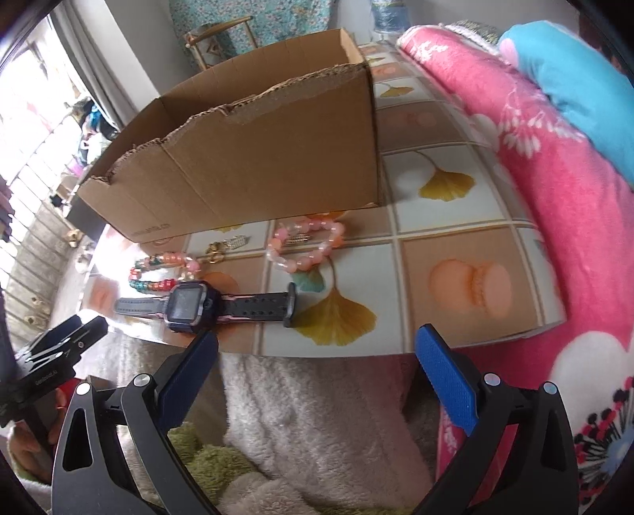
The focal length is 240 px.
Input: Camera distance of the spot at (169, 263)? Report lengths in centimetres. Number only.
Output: 21.0
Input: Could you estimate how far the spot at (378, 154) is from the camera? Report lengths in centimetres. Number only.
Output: 14.3
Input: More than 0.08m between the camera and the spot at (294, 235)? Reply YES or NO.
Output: YES.
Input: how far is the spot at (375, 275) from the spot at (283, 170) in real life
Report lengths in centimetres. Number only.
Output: 9.6
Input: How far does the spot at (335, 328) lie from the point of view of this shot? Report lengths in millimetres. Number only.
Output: 144
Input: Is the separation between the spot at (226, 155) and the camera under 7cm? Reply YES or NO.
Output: NO.
